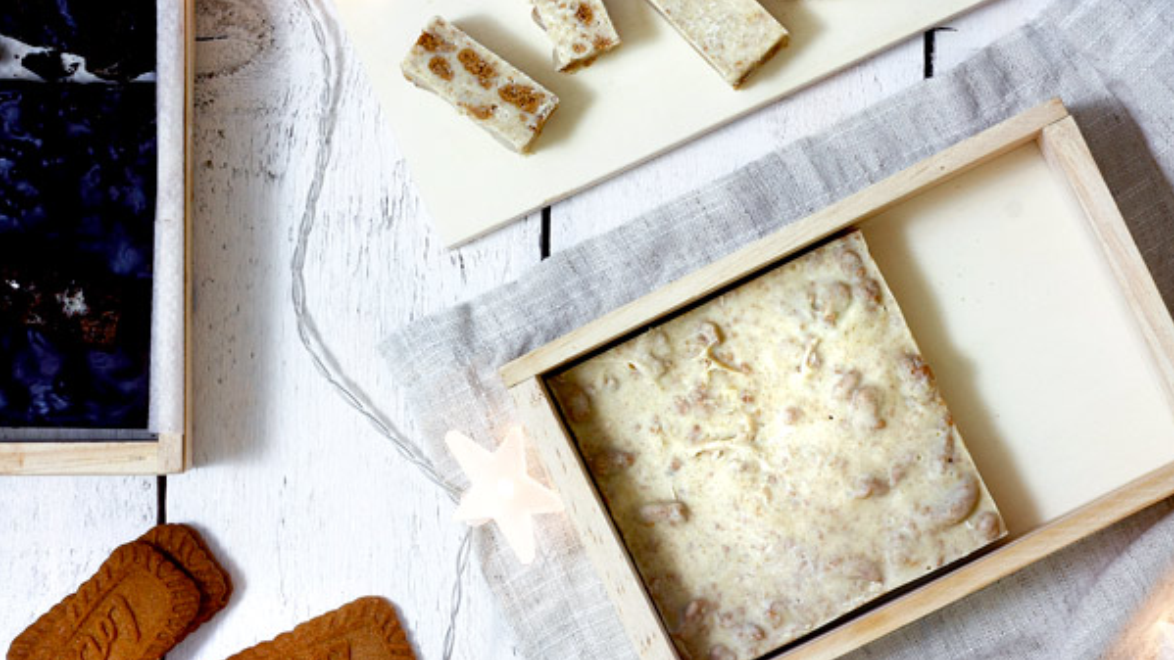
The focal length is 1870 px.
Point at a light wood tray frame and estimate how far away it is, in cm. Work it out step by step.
Location: (949, 582)
Opposite edges: (585, 547), (1155, 288)
Span in pixels = √((1155 - 585)² + (547 - 288)²) = 626 px
Real span ≈ 17.8 cm
Distance = focal length · real span / span in pixels = 1870 · 17.8 / 626 = 53.2 cm
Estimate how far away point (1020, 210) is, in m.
0.556
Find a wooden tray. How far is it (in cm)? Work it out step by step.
Location: (996, 359)
Opposite edges: (590, 559), (1149, 277)
Span in pixels = √((1149 - 590)² + (559 - 277)²) = 626 px
Real span ≈ 18.6 cm
Distance = focal length · real span / span in pixels = 1870 · 18.6 / 626 = 55.6 cm
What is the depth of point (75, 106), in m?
0.577
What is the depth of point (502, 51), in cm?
59.1
